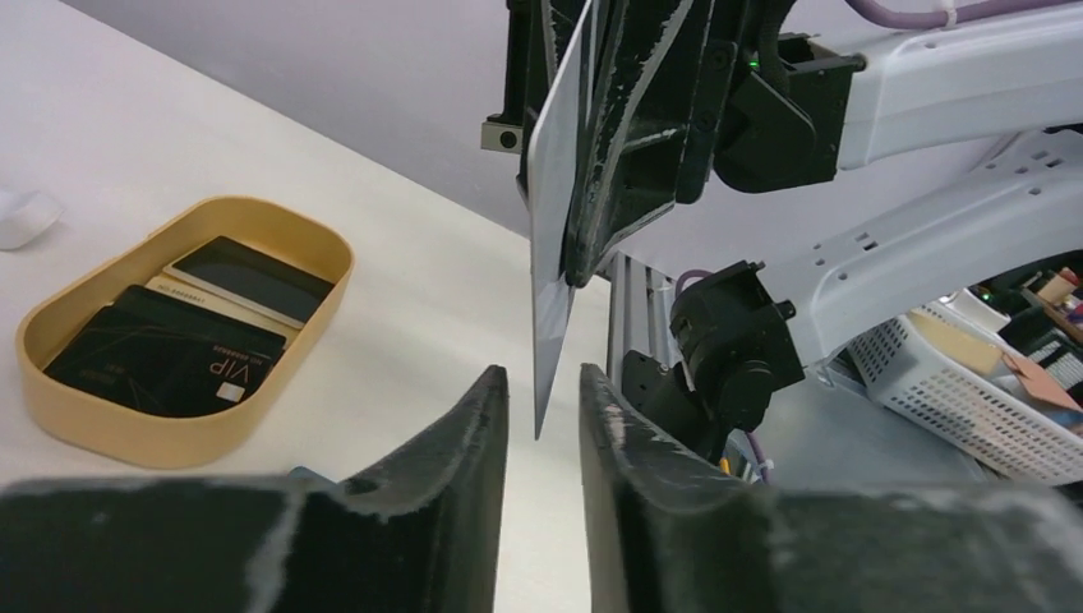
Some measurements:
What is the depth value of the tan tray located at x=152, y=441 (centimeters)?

23.9 cm

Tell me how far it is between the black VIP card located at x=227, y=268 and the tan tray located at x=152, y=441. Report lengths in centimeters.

13.5 cm

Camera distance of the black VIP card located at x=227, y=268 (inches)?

13.4 in

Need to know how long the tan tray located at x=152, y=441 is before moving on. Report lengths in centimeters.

18.8 cm

